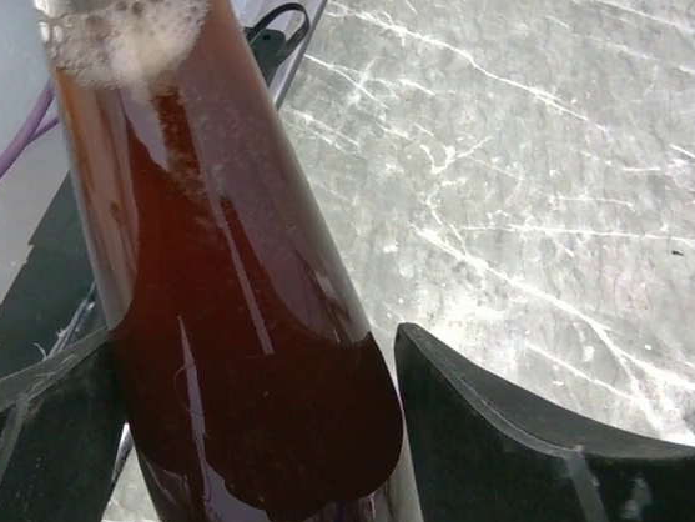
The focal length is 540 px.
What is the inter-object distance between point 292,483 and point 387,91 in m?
0.324

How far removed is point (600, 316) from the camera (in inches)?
11.90

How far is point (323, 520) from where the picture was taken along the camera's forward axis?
0.119 meters

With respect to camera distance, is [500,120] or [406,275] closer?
[406,275]

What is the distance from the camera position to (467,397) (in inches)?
3.67

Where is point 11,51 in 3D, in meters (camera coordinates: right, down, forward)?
(-0.291, -0.182, 0.438)

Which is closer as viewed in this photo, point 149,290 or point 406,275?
point 149,290

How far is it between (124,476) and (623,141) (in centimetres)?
35.3

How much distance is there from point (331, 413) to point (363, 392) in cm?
1.0

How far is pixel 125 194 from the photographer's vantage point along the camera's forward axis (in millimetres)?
96

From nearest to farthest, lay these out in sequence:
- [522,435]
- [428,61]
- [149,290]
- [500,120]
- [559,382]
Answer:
[522,435], [149,290], [559,382], [500,120], [428,61]

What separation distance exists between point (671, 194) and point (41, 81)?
1.499ft

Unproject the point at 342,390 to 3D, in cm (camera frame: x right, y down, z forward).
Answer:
(-0.1, 2.8, 11.8)

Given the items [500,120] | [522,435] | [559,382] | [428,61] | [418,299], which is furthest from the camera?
[428,61]

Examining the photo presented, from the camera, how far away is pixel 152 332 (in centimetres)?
10.5

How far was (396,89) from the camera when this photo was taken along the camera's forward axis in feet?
1.278

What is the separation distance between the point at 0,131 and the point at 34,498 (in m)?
0.404

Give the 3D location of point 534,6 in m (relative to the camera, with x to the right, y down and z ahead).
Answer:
(0.137, -0.188, 0.420)

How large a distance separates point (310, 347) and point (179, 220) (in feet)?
0.122

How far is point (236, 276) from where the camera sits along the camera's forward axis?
4.01 inches

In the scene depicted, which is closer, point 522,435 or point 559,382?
point 522,435

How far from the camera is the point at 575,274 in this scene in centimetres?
31.5

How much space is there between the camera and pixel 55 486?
0.302 ft
